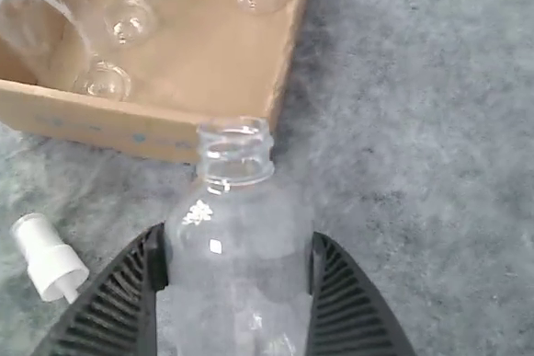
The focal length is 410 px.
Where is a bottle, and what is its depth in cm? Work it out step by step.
Location: (238, 233)
Edge pixels: (168, 257), (307, 257)
Size in the image = 307 − 168 = 139 px
True size ≈ 4.2 cm
Distance = focal length × true size / size in the image = 410 × 4.2 / 139 = 12.4 cm
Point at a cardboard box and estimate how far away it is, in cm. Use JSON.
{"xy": [216, 60], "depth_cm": 26.1}
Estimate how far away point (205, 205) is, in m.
0.123
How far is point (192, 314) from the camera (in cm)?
12.6
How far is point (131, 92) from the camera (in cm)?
25.7
